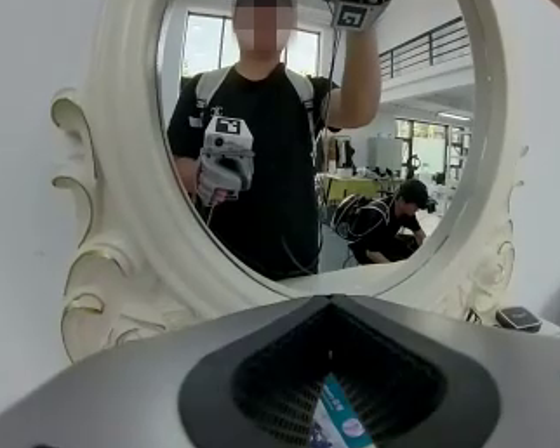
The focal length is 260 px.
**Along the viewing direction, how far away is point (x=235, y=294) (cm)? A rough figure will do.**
25 cm

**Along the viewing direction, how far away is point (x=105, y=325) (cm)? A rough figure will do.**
24 cm

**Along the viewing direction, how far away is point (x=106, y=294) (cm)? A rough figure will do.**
23 cm

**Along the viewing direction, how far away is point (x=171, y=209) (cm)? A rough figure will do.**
21 cm

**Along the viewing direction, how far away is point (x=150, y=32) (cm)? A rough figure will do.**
17 cm

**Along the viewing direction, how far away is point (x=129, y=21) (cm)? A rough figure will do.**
16 cm

